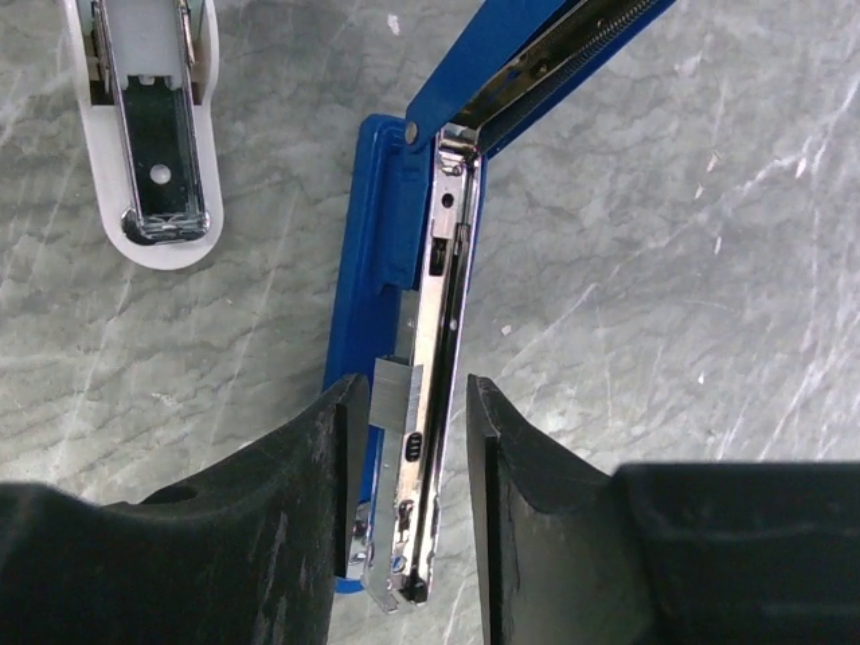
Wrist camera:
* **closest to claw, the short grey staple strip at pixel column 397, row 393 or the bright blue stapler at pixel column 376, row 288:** The short grey staple strip.
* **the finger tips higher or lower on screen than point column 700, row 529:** Higher.
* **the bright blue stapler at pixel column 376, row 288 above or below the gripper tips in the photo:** Above.
